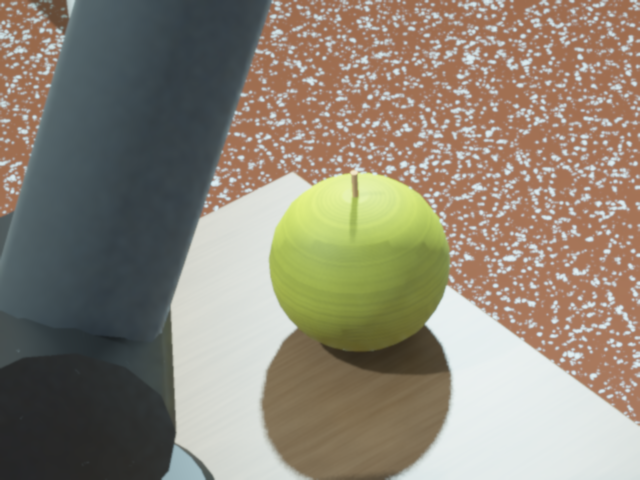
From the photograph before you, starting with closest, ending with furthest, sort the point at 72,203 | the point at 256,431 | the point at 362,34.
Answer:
the point at 72,203 < the point at 256,431 < the point at 362,34

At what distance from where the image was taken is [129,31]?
80.3cm

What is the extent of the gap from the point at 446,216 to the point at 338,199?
3.899ft

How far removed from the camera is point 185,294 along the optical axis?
1082 mm

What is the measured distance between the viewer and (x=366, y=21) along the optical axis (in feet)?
7.96

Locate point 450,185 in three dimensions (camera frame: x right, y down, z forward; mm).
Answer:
(101, -42, 2240)

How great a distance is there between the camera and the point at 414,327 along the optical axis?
3.382 ft

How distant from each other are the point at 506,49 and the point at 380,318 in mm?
1384

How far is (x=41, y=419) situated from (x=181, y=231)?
0.07 metres

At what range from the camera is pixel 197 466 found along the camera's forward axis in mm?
954

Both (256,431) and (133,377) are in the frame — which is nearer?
(133,377)

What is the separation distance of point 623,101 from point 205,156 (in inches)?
59.37

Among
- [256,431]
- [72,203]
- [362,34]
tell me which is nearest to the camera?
[72,203]

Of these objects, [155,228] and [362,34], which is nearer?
[155,228]

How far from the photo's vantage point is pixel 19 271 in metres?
0.86

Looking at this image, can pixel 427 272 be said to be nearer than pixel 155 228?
No

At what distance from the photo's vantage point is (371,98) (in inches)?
92.05

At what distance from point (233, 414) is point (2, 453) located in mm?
166

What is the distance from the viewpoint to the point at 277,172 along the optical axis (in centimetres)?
226.5

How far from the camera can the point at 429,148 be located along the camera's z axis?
2280 millimetres

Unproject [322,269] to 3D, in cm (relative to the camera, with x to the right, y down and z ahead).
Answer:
(0.1, 1.0, 101.3)

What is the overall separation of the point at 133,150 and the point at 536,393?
0.25 meters

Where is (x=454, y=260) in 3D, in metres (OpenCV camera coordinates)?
(0.100, 0.015, 2.166)
